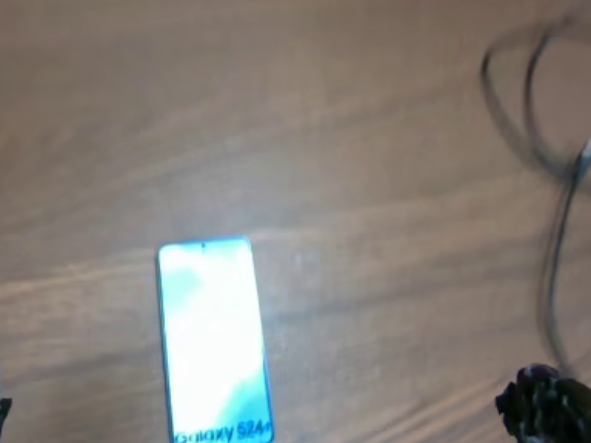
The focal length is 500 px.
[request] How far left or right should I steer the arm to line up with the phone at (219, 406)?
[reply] For the phone at (219, 406): 15 mm left.
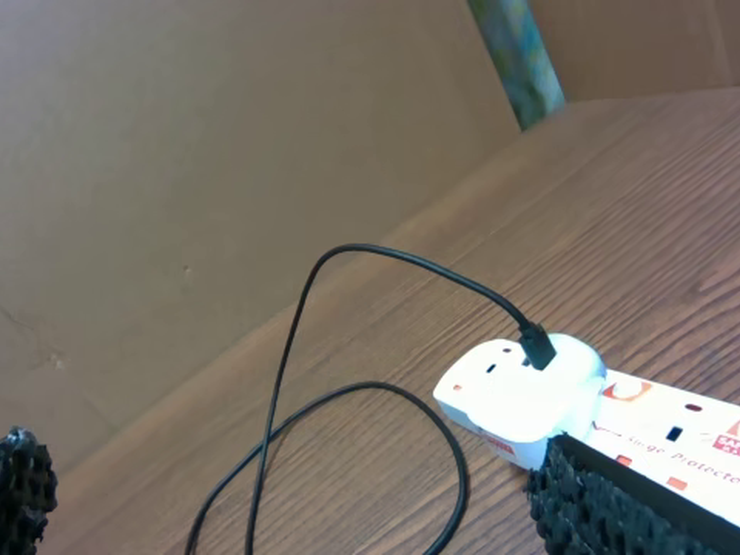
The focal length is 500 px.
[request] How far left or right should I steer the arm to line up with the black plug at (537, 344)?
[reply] For the black plug at (537, 344): 120 mm right.
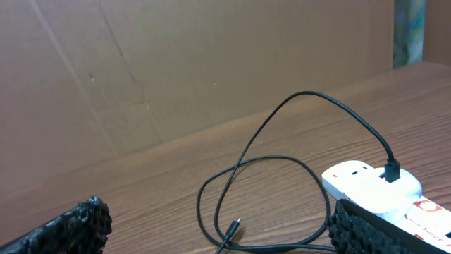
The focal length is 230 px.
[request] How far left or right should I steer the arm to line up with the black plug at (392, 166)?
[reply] For the black plug at (392, 166): 172 mm right.
